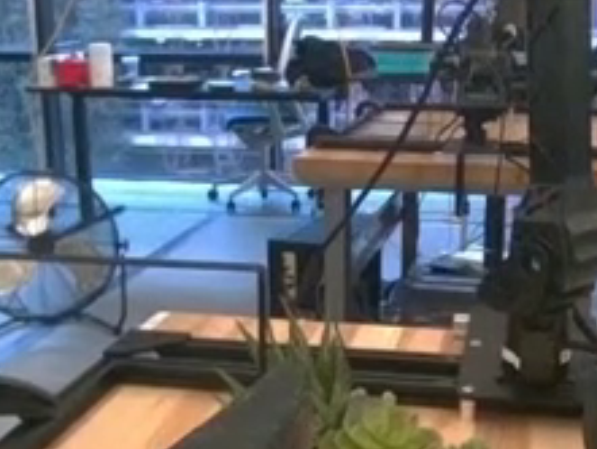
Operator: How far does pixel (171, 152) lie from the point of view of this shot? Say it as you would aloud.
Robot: four hundred fifty-two centimetres
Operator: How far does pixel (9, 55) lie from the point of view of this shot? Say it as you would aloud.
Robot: four hundred ninety centimetres
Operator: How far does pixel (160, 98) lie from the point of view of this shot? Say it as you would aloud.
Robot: four hundred nine centimetres
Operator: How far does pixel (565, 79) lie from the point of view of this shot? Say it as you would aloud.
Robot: sixty-five centimetres
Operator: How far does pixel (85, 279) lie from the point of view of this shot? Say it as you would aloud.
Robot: three hundred thirty-four centimetres
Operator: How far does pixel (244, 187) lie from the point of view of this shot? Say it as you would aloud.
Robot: four hundred twenty-three centimetres
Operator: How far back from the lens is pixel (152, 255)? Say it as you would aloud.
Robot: three hundred sixty-two centimetres
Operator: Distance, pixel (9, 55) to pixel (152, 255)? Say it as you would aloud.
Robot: one hundred ninety centimetres
